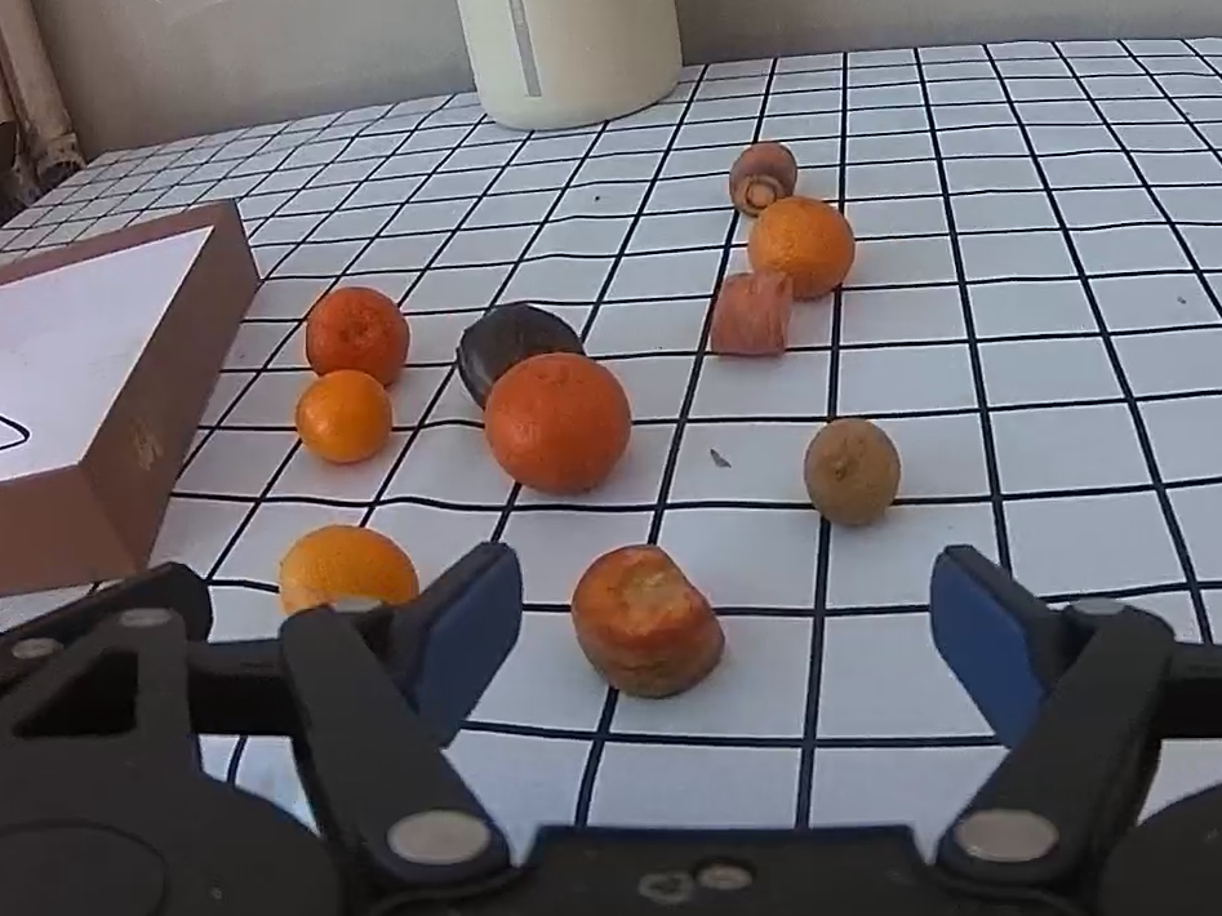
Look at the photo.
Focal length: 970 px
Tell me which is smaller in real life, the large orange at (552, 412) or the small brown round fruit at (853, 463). the small brown round fruit
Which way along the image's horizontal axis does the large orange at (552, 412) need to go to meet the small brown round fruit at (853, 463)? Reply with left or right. right
